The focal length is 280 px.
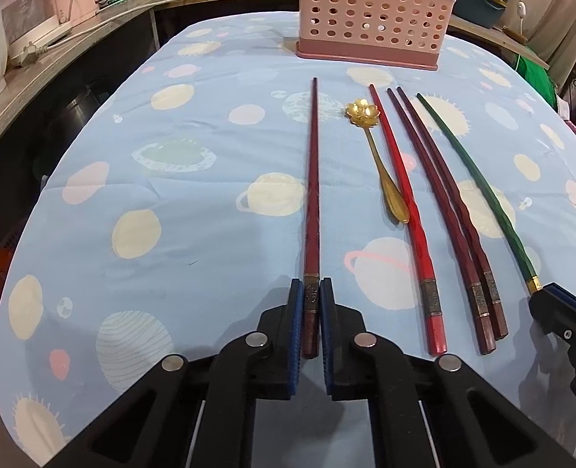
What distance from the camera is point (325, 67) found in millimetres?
254

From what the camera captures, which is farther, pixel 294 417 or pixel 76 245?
pixel 76 245

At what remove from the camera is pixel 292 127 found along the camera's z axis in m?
0.196

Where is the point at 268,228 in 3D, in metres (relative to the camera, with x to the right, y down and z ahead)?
(-0.011, -0.003, 0.150)

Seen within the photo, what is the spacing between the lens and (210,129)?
0.643 feet

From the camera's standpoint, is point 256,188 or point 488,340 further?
point 256,188

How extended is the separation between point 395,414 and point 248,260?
0.345 feet

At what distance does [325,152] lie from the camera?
18.1cm

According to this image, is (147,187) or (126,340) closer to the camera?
(126,340)

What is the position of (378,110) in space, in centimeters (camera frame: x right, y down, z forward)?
(7.3, -10.1, 20.0)

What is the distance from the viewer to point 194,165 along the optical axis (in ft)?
0.578

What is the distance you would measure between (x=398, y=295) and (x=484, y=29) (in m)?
0.823

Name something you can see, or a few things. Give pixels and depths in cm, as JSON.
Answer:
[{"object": "dark maroon wooden chopstick", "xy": [313, 174], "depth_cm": 16.8}, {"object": "perforated pink plastic utensil basket", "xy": [373, 5], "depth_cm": 20.7}]

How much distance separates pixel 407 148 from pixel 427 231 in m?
0.074

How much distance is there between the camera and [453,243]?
0.141 metres

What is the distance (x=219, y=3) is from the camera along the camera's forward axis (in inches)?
17.91

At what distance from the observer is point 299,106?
0.694 ft

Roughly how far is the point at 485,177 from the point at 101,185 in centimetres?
29.4
